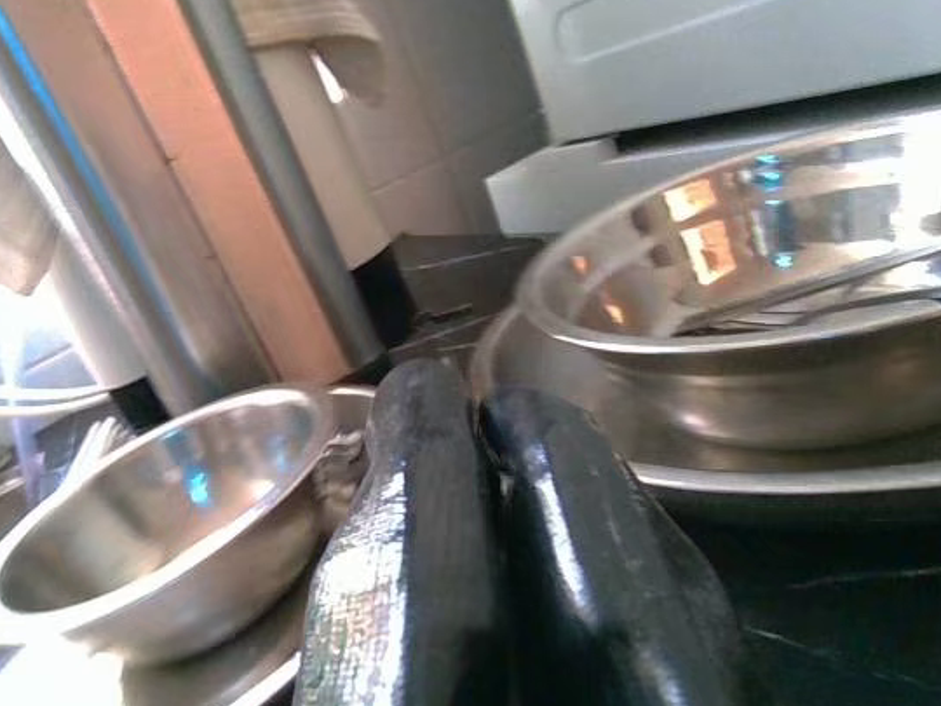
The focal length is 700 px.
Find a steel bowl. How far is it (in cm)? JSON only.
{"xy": [135, 560], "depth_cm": 23.7}
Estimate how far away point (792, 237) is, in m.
0.217
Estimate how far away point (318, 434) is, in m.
0.205
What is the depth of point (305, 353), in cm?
34.0
